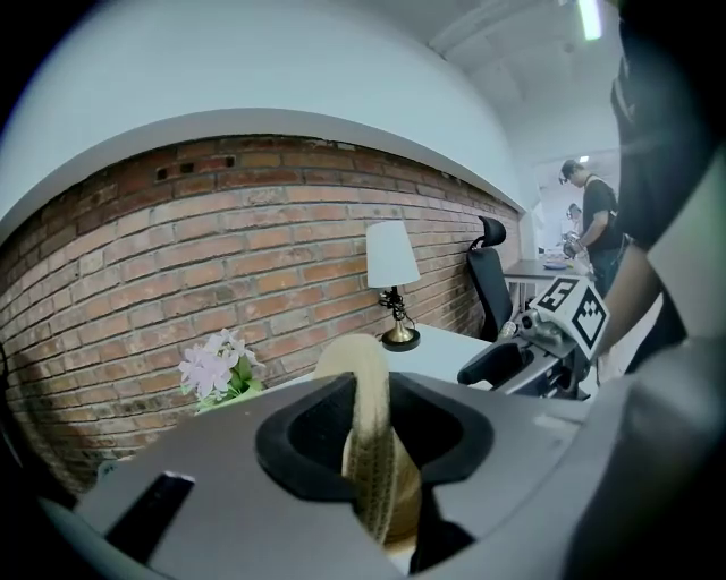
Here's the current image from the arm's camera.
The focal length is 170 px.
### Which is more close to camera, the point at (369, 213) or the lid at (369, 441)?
The lid at (369, 441) sits closer.

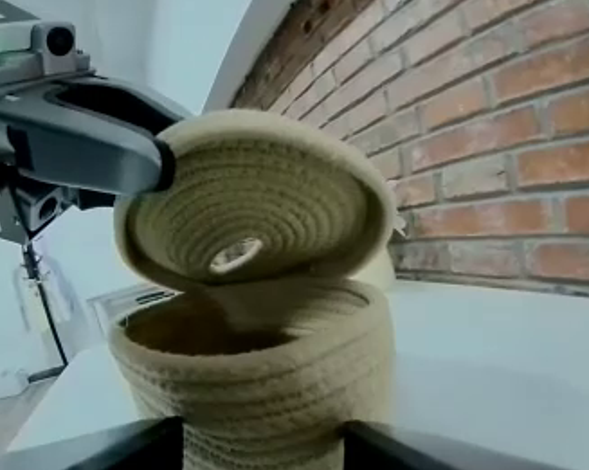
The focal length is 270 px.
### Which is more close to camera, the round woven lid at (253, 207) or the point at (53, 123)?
The point at (53, 123) sits closer.

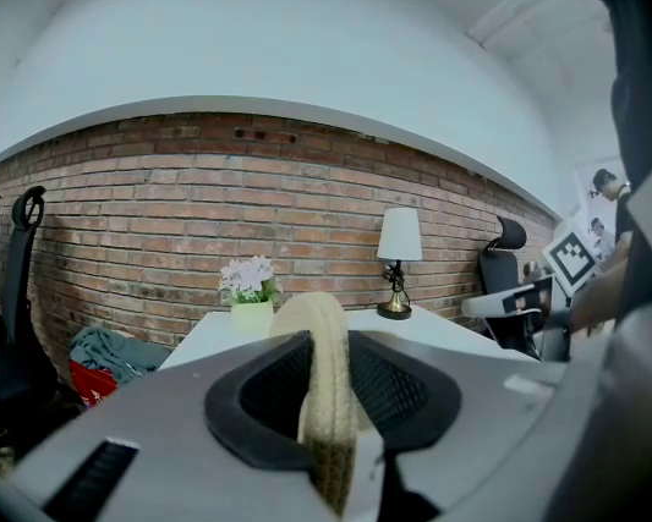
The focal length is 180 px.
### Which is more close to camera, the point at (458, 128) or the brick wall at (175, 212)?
The brick wall at (175, 212) sits closer.

